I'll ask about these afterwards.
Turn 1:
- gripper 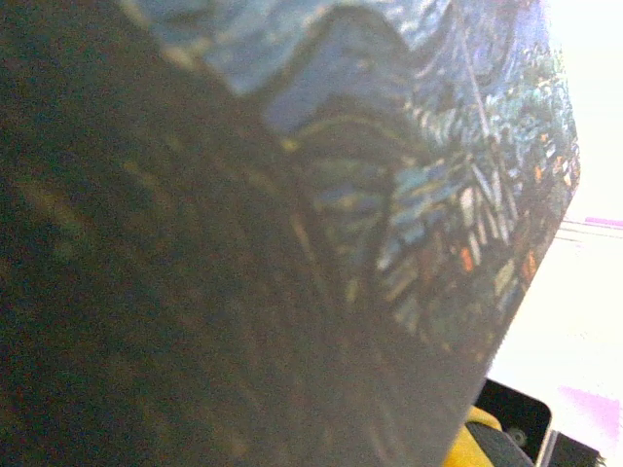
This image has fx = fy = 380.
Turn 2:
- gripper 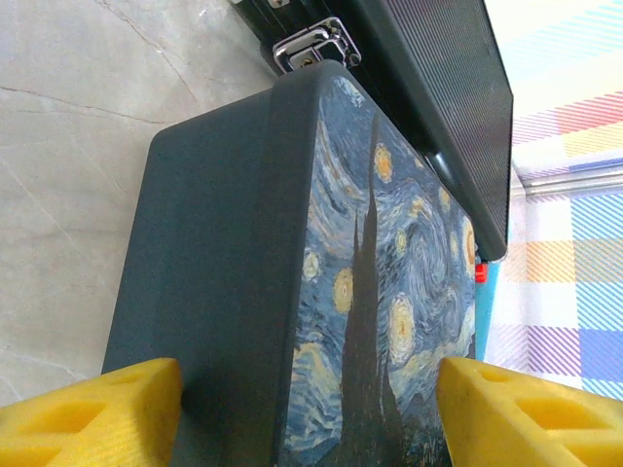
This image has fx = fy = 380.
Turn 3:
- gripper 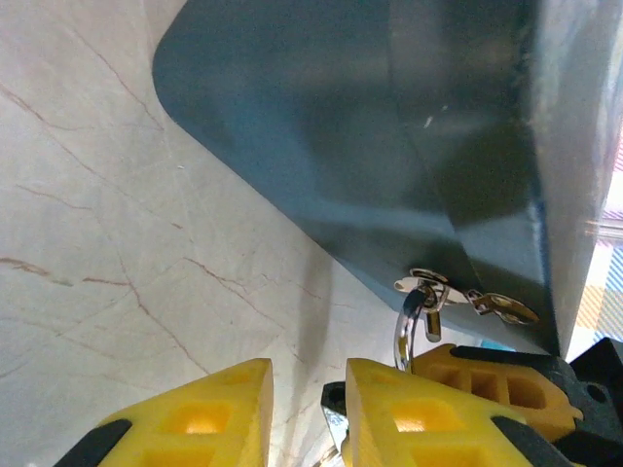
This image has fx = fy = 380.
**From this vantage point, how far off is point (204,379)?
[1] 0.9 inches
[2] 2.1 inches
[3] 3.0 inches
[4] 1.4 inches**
3

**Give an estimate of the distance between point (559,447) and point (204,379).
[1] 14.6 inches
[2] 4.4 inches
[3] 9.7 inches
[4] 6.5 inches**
2

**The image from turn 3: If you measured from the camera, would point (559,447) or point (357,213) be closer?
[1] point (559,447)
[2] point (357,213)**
2

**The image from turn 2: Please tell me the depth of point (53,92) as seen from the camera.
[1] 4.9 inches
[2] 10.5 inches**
1

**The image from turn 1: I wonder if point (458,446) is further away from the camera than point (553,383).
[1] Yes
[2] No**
2

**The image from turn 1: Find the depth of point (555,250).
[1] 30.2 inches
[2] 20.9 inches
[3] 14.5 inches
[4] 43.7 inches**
1

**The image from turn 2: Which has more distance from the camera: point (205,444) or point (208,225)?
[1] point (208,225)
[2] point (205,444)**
1

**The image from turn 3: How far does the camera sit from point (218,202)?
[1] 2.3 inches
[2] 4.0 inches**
2

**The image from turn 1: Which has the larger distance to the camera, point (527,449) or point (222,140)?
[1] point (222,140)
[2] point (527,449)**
2

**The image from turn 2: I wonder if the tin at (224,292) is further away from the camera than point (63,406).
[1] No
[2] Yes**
2

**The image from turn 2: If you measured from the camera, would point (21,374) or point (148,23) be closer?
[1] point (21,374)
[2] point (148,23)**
1

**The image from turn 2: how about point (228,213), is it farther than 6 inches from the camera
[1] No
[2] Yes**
1

